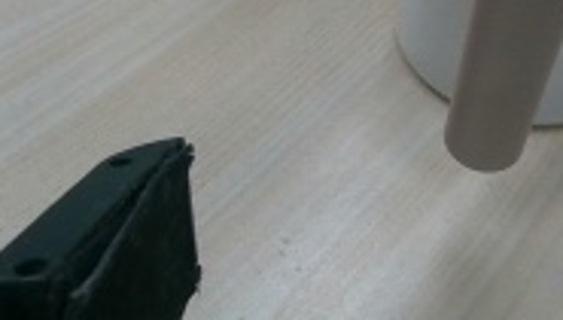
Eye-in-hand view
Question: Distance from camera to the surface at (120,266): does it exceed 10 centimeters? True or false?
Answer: false

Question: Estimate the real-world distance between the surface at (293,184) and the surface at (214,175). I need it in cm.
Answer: about 2.1 centimeters

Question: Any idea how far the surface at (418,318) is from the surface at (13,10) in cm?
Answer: about 15.5 centimeters

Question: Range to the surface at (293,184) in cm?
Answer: about 17.4 centimeters

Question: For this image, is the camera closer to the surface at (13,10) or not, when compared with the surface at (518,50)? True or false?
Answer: false

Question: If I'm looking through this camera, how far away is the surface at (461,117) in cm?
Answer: about 13.7 centimeters

